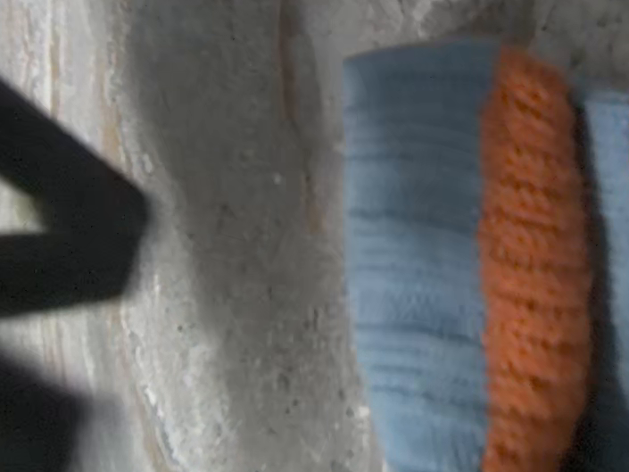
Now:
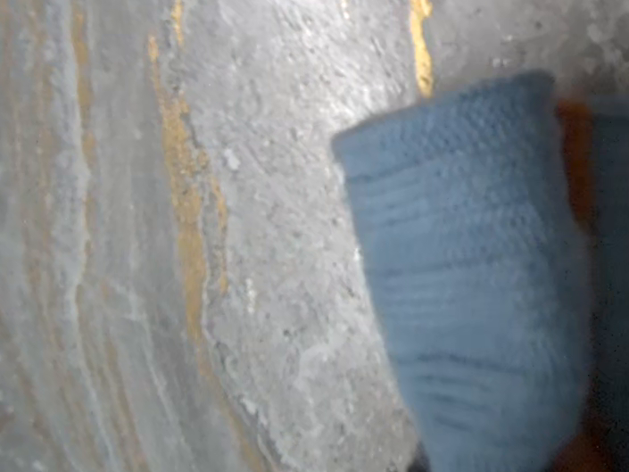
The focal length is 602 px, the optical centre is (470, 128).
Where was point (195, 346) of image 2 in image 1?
[115, 334]
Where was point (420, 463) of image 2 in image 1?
on the gripper
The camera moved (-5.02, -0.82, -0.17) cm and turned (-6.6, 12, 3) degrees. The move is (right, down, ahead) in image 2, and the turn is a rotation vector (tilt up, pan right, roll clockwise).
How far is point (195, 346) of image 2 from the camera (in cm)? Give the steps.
Match in image 1: (115, 334)
Lens distortion: small, but non-square pixels can throw off triangulation
Depth by eye ~ 12.6 cm
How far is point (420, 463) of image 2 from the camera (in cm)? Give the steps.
Match in image 1: it moves with the camera, so can't triangulate
Depth by eye ~ 8.5 cm
